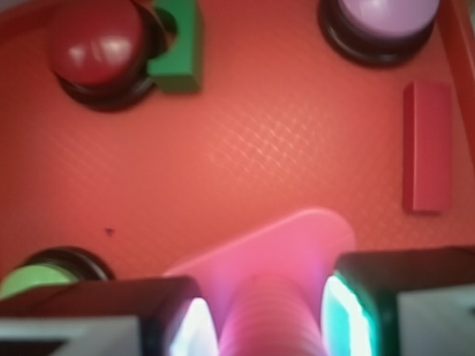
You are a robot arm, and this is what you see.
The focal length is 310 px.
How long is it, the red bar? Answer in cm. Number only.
9.2
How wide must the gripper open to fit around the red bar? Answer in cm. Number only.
3.2
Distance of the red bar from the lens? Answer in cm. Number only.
21.3
